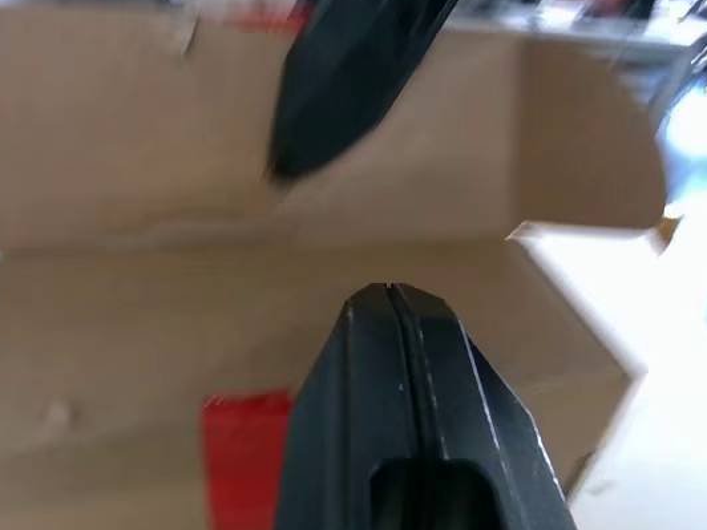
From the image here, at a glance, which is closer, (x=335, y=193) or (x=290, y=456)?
(x=290, y=456)

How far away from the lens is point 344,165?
150mm

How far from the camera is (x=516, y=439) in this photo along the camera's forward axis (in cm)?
6.1

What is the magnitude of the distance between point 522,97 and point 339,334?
0.381ft

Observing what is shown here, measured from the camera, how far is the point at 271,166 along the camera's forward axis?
0.147 m

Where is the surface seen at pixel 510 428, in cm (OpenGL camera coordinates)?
(1.9, -1.9, -6.2)

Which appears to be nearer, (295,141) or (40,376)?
(40,376)

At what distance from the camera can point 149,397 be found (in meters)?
0.095

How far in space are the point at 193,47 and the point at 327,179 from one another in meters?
0.050

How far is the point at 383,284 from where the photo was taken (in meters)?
0.089

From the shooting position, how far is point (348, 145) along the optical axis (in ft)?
0.471

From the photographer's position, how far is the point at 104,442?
8.9cm

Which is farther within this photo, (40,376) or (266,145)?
(266,145)

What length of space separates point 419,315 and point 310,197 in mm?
83

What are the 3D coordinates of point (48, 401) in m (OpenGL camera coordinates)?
(-0.057, -0.026, -0.096)

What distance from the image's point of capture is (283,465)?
6.1 cm

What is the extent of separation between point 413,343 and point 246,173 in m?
0.093

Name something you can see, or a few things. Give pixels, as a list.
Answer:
- red tape (246,458)
